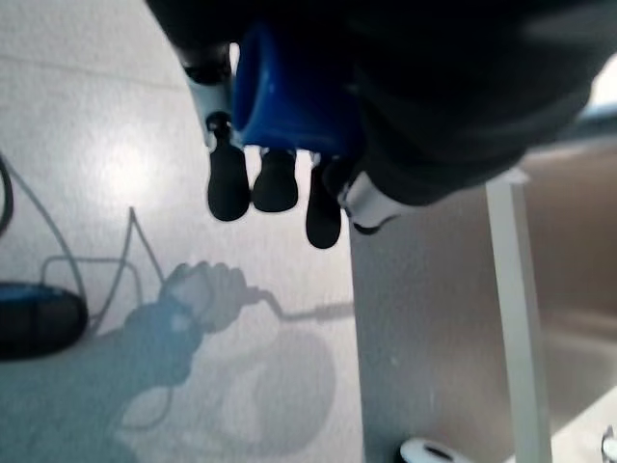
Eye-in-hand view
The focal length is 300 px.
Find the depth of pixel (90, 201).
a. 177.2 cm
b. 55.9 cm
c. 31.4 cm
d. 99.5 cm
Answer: c
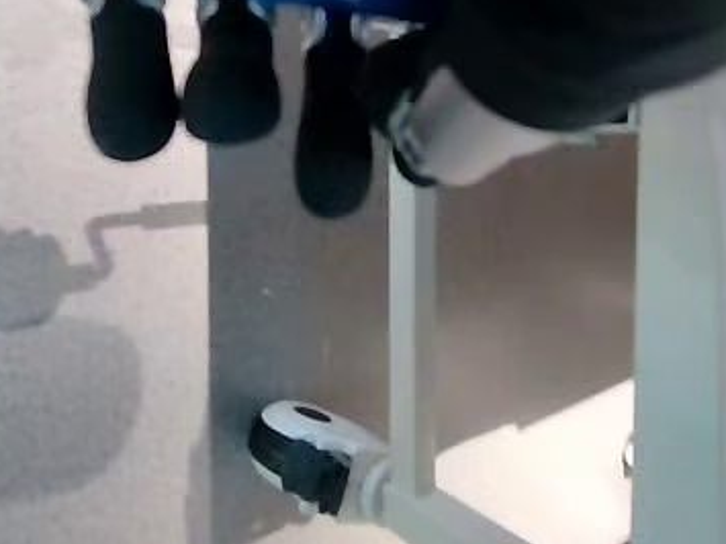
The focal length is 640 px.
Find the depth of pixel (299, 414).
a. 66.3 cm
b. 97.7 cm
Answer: a
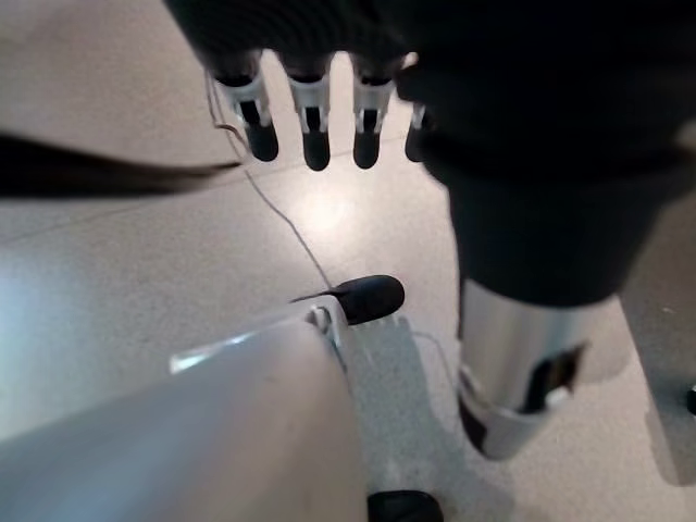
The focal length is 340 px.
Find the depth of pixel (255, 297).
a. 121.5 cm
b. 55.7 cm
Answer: b
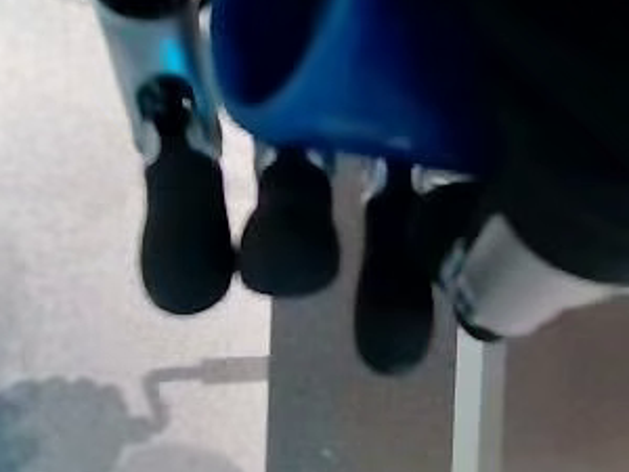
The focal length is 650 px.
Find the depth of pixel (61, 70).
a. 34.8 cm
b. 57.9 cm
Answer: b
